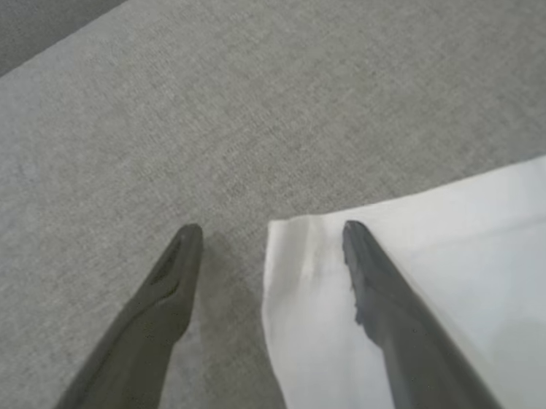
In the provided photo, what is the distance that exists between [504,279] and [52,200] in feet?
0.460

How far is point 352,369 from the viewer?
9.0 cm

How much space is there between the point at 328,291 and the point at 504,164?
0.219ft

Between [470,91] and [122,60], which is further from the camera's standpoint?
[122,60]

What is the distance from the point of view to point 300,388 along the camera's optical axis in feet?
0.296

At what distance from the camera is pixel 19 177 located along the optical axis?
12.5 cm

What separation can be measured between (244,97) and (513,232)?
0.093 m

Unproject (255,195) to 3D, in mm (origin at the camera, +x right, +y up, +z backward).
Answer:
(-6, 3, -112)

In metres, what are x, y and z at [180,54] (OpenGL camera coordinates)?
(-0.036, 0.058, -0.137)

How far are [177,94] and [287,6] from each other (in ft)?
0.183

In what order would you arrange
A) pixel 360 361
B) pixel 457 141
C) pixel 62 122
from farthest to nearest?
1. pixel 62 122
2. pixel 457 141
3. pixel 360 361

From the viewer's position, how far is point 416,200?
0.106m

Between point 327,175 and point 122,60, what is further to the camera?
point 122,60

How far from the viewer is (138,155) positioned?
12.1 centimetres

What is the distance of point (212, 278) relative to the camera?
0.105m

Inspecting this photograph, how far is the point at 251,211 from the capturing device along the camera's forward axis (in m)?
0.111

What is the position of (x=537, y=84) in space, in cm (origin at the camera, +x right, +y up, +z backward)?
(8.7, 3.9, -11.5)

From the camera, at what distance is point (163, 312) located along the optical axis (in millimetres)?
76

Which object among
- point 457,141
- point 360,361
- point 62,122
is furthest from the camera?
point 62,122

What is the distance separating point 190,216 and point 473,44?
11.3 cm

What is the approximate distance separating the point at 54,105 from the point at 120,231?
6.4 cm

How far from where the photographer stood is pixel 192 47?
0.450ft

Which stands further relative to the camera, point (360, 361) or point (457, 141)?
point (457, 141)
